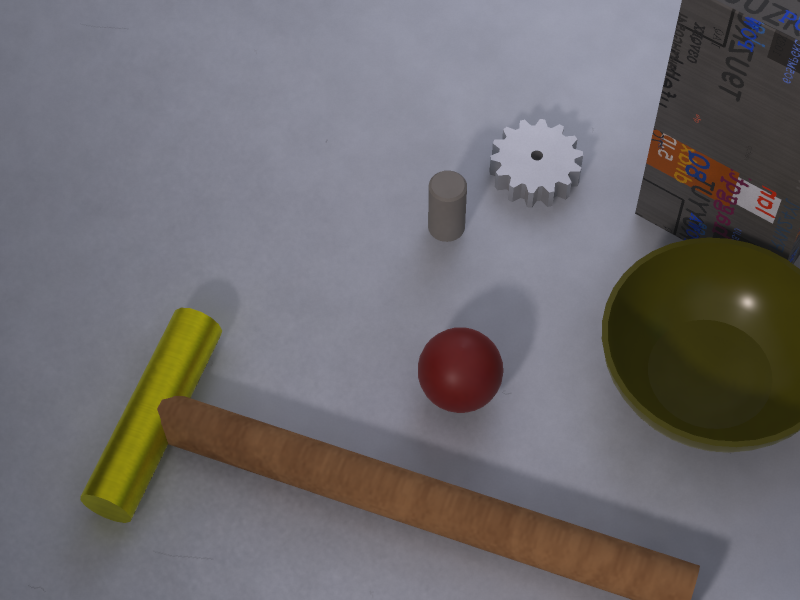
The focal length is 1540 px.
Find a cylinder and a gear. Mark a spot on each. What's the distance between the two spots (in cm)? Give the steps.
Cylinder: pixel (447, 205), depth ~ 80.1 cm
Gear: pixel (536, 163), depth ~ 84.1 cm
Gap in the image plane ~ 5.6 cm
Depth gap = 84.1 - 80.1 = 4.0 cm
Distance = sqrt(gap in the image plane**2 + depth gap**2) = sqrt(5.6**2 + 4.0**2) = 6.9 cm
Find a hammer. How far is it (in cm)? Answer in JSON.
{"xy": [349, 478], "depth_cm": 73.3}
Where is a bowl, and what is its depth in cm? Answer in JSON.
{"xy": [708, 343], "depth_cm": 79.3}
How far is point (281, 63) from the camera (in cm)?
89.7
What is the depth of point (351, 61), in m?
0.90
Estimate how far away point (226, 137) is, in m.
0.87
